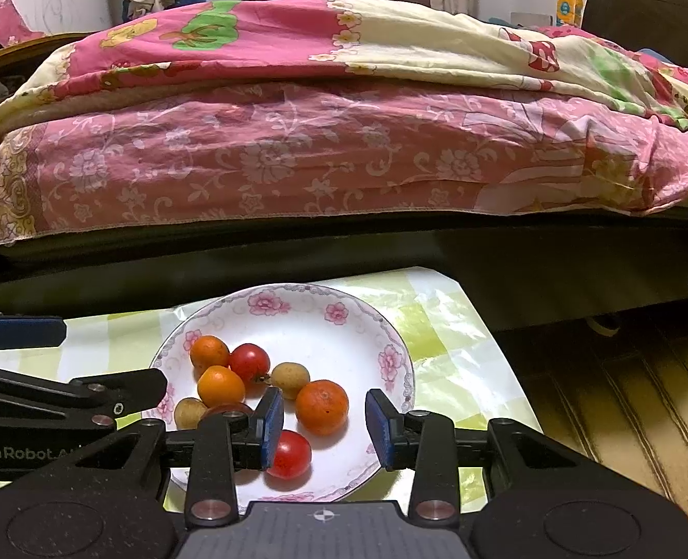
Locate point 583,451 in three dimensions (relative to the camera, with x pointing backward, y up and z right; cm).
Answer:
(-46.8, -26.0, 37.9)

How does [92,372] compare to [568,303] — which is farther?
[568,303]

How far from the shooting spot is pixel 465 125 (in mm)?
300

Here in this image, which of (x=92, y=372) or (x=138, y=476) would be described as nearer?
(x=138, y=476)

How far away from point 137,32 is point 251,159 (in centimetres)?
25.1

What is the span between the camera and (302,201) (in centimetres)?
31.8

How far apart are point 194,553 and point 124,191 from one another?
310mm

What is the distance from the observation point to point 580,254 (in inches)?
14.92

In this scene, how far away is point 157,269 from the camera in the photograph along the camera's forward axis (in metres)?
0.315

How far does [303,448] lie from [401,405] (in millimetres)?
64

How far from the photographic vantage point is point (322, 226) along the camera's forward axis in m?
0.330

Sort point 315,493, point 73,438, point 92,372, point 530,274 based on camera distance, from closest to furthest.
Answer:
1. point 73,438
2. point 315,493
3. point 92,372
4. point 530,274

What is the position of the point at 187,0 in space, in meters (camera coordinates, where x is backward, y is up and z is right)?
(-1.847, 1.841, -0.982)

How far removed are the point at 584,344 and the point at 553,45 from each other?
0.547 m

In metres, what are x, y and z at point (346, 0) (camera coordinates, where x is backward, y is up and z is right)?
(-0.341, 0.309, 0.006)

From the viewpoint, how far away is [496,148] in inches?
12.05

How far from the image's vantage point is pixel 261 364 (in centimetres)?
25.2

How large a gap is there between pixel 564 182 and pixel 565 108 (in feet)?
0.271

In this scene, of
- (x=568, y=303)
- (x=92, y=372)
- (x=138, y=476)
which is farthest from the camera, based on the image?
(x=568, y=303)

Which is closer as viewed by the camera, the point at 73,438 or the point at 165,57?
the point at 73,438

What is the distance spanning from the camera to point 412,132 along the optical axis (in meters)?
0.297

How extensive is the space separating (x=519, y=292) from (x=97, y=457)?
0.416m

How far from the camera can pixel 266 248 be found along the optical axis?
0.321 metres
